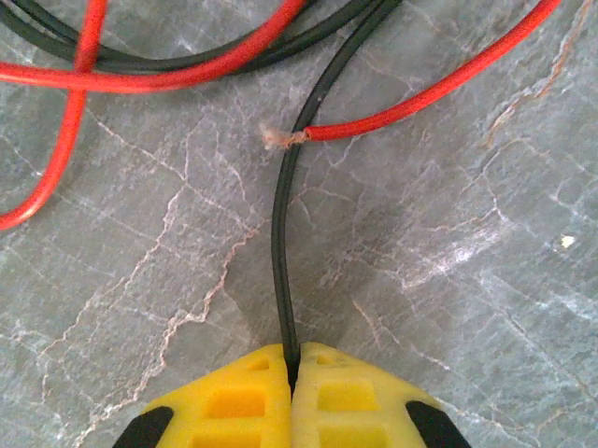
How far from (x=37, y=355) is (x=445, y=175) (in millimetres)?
112

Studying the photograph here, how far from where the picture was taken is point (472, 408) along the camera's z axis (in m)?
0.095

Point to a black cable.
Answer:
(278,234)

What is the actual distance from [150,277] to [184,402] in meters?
0.036

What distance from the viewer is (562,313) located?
91mm

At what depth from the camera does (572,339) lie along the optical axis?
9.2cm

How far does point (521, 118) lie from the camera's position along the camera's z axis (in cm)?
8.4

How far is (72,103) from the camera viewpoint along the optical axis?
82 mm

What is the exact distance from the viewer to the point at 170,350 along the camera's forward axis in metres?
0.094

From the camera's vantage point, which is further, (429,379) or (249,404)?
(429,379)

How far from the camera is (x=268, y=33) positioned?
0.080 meters

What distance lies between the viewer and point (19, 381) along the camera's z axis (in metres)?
0.096

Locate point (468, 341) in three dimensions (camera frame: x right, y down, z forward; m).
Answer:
(0.044, 0.029, 0.092)

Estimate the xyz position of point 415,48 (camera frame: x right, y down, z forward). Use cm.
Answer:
(2.7, -4.0, 8.2)

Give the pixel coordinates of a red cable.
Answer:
(420, 98)

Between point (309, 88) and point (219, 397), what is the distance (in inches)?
2.67

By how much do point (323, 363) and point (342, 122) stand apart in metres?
0.054
